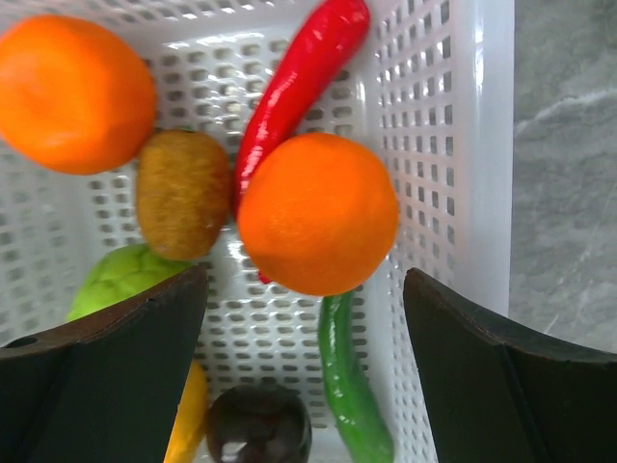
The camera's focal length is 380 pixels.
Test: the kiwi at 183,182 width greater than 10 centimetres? No
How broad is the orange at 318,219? About 6.8 centimetres
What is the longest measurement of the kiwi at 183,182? About 6.6 centimetres
